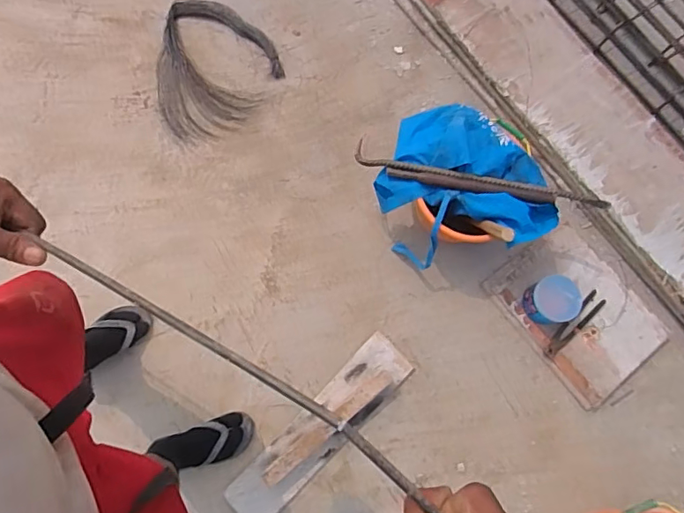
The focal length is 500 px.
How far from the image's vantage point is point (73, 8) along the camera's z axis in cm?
167.7

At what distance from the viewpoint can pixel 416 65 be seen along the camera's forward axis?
1665 mm

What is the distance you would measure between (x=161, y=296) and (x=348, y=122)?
0.784 meters

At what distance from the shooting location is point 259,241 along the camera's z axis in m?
1.483

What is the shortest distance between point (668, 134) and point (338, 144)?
40.67 inches

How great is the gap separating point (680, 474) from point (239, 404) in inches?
49.84

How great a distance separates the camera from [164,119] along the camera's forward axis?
1.577 metres

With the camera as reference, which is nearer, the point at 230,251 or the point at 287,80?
the point at 230,251

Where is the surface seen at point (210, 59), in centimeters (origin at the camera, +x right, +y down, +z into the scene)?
(-43.1, -64.4, 164.3)

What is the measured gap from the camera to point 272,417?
135.9 centimetres

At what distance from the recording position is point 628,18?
1.626m

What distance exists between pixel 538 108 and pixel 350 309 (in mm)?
842

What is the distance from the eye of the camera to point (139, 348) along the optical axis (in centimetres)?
139.0

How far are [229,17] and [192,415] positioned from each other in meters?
1.269

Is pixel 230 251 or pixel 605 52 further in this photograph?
pixel 605 52

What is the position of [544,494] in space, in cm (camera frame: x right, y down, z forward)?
(55.7, 65.6, 138.4)

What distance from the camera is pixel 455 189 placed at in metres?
1.279

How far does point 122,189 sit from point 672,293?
164.9 cm

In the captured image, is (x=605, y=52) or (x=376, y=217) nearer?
(x=376, y=217)

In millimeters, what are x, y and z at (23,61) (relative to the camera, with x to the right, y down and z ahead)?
(-1034, -634, 1631)

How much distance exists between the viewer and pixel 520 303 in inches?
56.51
